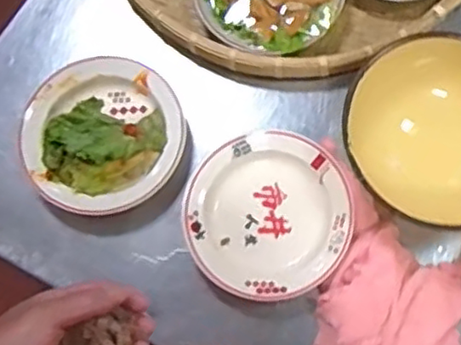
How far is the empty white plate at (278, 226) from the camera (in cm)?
62.2
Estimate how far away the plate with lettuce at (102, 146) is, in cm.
63.6
